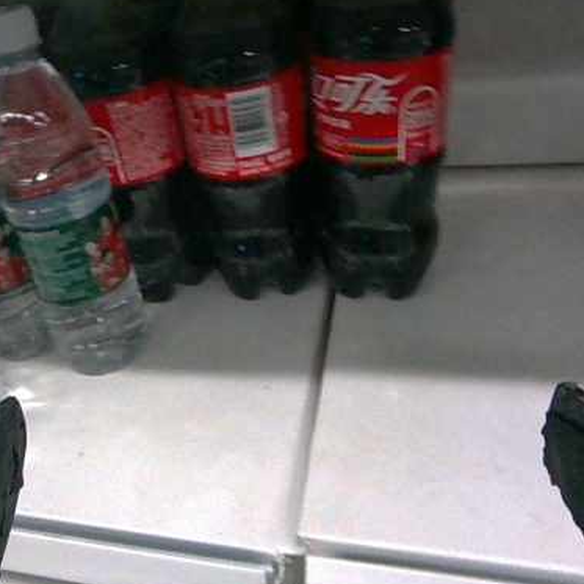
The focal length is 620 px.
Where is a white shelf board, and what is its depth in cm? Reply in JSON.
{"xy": [570, 273], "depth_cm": 41.0}
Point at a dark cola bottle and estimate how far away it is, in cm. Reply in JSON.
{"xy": [382, 41], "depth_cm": 32.8}
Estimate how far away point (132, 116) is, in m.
0.380
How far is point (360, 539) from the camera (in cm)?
27.7
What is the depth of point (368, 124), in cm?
34.7
